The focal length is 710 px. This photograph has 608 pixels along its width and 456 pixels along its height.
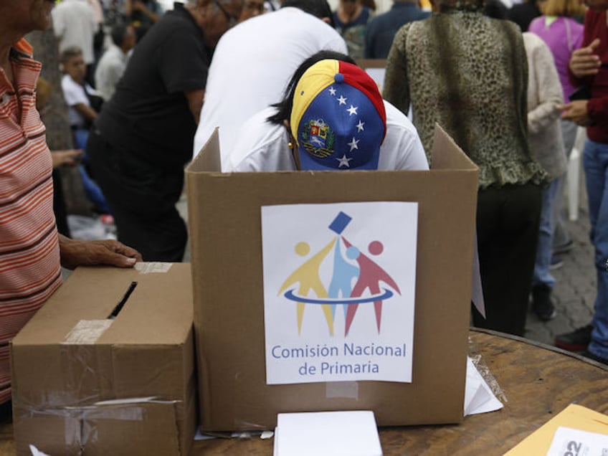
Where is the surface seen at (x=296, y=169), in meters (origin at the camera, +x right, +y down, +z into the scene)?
(-0.02, -0.14, 1.68)

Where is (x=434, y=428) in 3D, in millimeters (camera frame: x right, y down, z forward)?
(233, 357, 1264)

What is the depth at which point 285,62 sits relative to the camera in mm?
2441

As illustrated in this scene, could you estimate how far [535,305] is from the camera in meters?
3.82

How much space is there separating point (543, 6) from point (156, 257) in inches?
101

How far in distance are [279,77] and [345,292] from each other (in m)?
1.43

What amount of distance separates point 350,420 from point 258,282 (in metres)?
0.29

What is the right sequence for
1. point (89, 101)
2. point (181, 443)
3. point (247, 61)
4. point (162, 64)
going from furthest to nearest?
point (89, 101) → point (162, 64) → point (247, 61) → point (181, 443)

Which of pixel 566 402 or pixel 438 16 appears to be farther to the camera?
pixel 438 16

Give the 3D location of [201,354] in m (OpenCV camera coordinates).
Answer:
(-0.17, 0.21, 1.20)

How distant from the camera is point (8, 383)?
1325 mm

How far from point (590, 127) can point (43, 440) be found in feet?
8.41

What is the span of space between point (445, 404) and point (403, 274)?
26cm

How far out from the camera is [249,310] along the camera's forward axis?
3.88ft

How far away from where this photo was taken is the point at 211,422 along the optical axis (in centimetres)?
125

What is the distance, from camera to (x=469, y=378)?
53.7 inches

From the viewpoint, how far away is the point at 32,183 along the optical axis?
4.37 feet

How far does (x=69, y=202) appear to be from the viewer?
5.29 meters

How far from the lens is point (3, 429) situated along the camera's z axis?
130cm

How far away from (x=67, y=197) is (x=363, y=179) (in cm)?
454

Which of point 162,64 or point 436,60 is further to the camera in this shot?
point 162,64

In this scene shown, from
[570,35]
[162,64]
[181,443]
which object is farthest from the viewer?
[570,35]

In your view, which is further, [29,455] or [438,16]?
[438,16]
